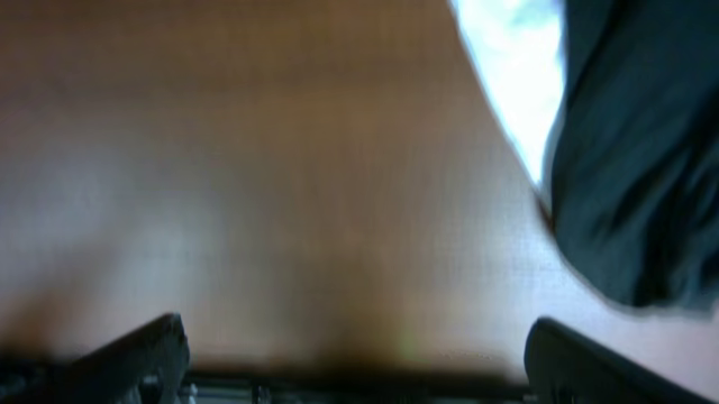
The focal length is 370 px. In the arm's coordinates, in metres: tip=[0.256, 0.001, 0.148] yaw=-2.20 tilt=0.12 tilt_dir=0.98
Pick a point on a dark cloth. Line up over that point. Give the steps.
Dark cloth: at (635, 168)
Where the gripper would land: (386, 152)
Error right in the image: about 0.143 m
Error up in the image: about 0.003 m
Image right, in the arm's axes = (cos(yaw), sin(yaw)) = (cos(-2.20), sin(-2.20)) = (-0.589, -0.808)
Image up, in the arm's axes = (-sin(yaw), cos(yaw)) = (0.808, -0.589)
Move = error right * image right + error up * image up = 0.143 * (-0.589, -0.808) + 0.003 * (0.808, -0.589) = (-0.082, -0.117) m
New position = tip + move = (0.256, 0.001) + (-0.082, -0.117) = (0.174, -0.116) m
Distance to move = sqrt((-0.082)^2 + (-0.117)^2) = 0.143 m
Lined up already (within 0.02 m)? 0.143 >= 0.02, so no
